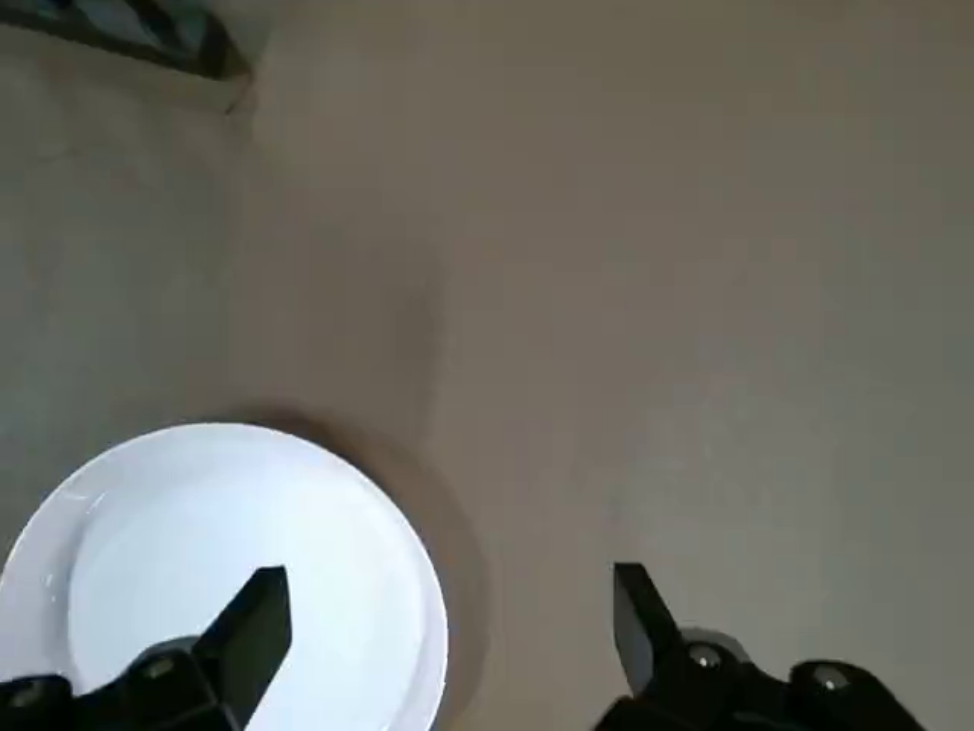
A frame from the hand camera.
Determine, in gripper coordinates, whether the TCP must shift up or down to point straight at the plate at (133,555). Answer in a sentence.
You'd move down.
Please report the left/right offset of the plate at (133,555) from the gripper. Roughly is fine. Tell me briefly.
Something like 0.15 metres to the left.
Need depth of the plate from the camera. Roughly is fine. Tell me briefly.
0.25 metres from the camera.
